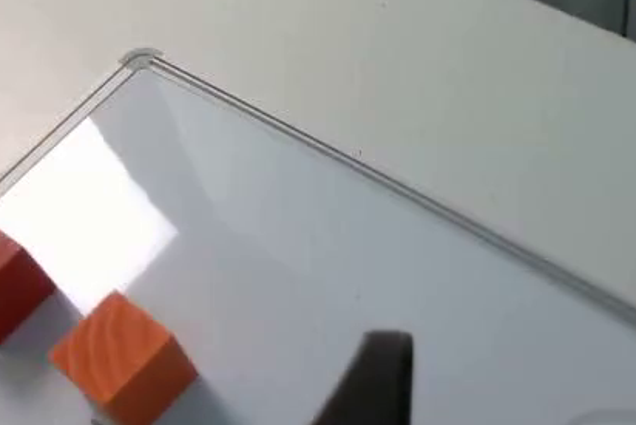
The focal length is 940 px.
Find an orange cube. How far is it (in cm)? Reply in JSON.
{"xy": [121, 357], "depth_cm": 50.9}
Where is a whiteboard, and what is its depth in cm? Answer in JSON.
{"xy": [255, 241], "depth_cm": 61.4}
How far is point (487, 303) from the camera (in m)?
0.575
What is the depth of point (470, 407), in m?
0.537
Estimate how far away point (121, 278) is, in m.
0.604
